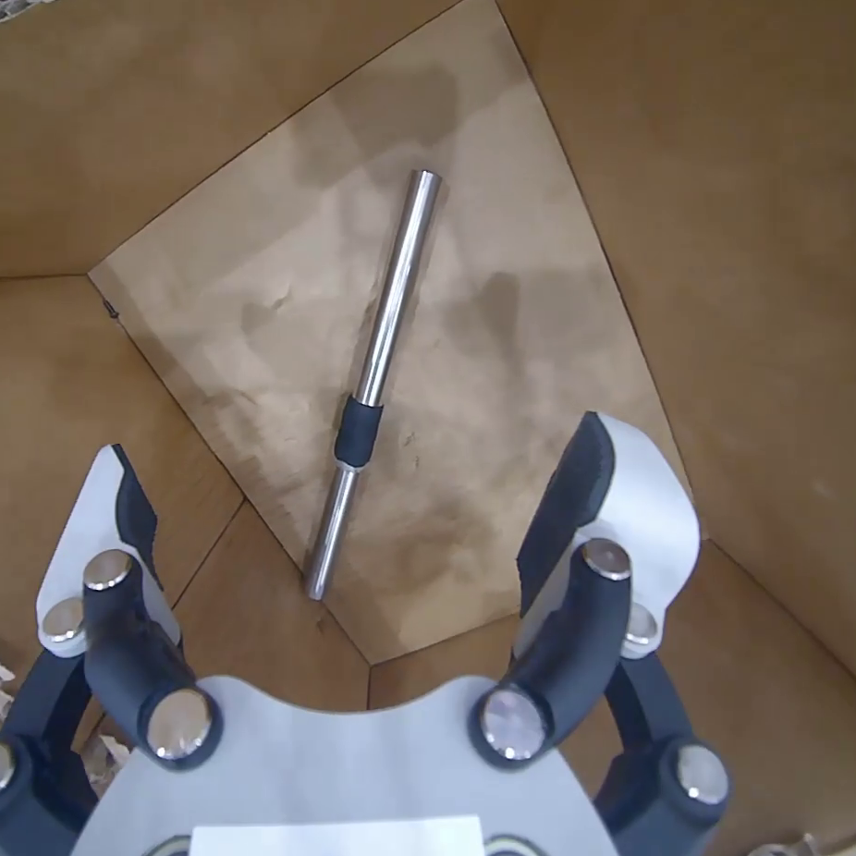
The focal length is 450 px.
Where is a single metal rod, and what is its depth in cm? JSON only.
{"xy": [381, 354], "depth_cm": 21.3}
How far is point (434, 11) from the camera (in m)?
0.168
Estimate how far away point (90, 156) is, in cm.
13.9
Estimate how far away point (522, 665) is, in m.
0.067
